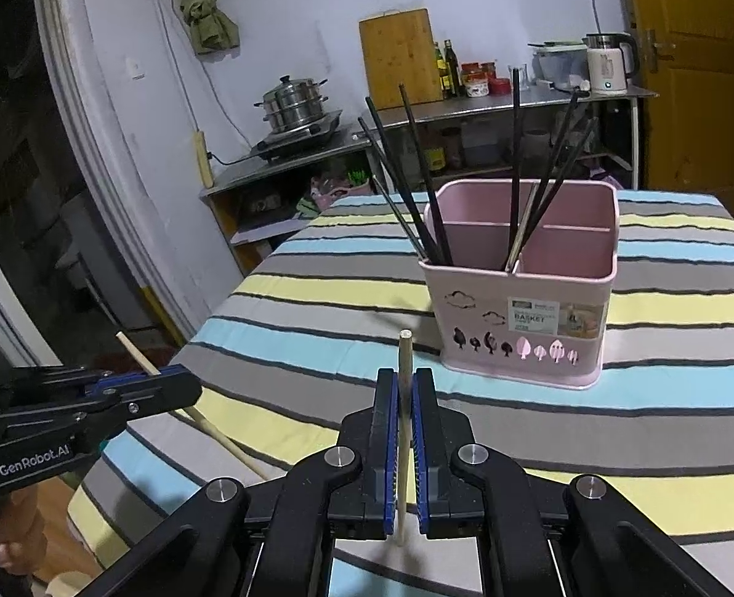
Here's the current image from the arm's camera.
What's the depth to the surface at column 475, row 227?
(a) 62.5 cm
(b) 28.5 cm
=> b
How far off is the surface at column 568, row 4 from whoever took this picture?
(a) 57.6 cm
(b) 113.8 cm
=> b
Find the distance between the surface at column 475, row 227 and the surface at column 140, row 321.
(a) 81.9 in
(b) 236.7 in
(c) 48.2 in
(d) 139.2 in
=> a
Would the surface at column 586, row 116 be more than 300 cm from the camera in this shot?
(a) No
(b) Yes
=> a
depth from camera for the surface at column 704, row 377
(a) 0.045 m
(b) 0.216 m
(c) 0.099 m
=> b
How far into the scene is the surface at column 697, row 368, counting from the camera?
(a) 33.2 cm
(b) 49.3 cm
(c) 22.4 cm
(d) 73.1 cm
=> c
